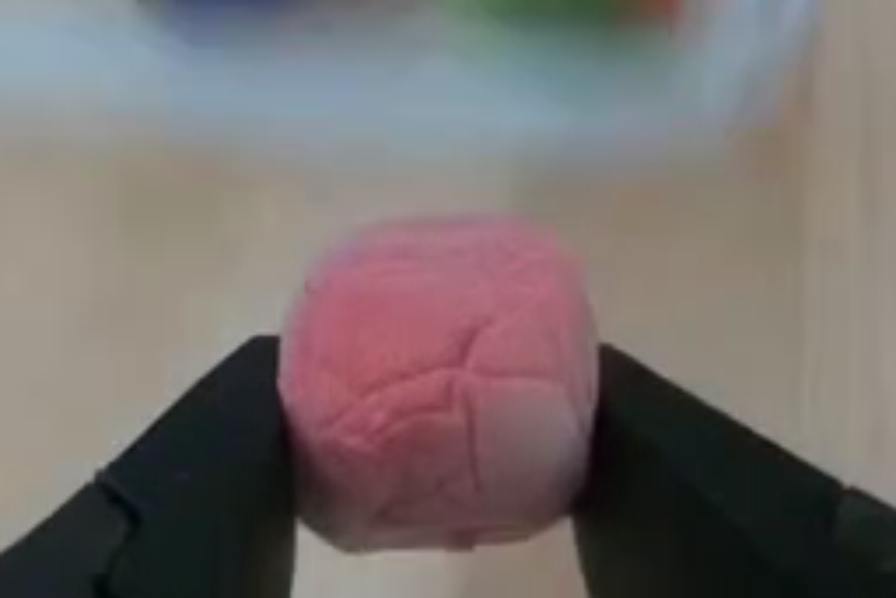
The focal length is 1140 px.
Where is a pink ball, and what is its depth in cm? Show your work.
Pixel: (439, 354)
Opposite edges: (434, 218), (444, 546)
Span in the image = √((444 - 434)² + (546 - 218)²) = 328 px
True span ≈ 2.7 cm
Distance from the camera = focal length × true span / span in the image = 1140 × 2.7 / 328 = 9.4 cm
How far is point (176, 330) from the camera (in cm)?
19.6
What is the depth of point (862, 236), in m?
0.180
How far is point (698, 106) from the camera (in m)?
0.195
